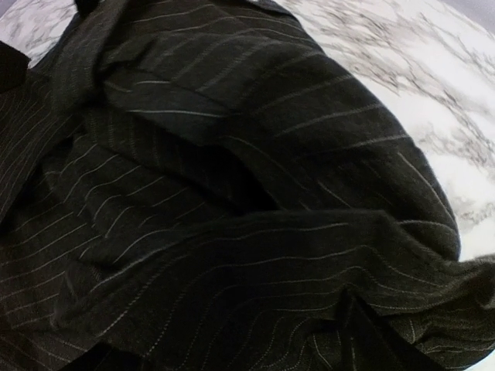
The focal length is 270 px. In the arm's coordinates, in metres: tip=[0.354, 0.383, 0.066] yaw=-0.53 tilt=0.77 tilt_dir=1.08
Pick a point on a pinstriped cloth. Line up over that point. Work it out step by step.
Pinstriped cloth: at (205, 179)
Where the gripper would land: (247, 301)
Offset right in the image ≈ -0.019 m
Offset up in the image ≈ 0.064 m
Image right, in the arm's axes = (cos(yaw), sin(yaw)) = (cos(-0.53), sin(-0.53)) = (0.863, -0.506)
Image up, in the arm's axes = (-sin(yaw), cos(yaw)) = (0.506, 0.863)
Move = offset right × image right + offset up × image up = -0.019 × (0.863, -0.506) + 0.064 × (0.506, 0.863) = (0.016, 0.065) m
New position = tip + move = (0.354, 0.383) + (0.016, 0.065) = (0.370, 0.448) m
Distance to move = √(0.016² + 0.065²) = 0.067 m
Lined up before the move (within 0.02 m)? 0.067 ≥ 0.02, so no
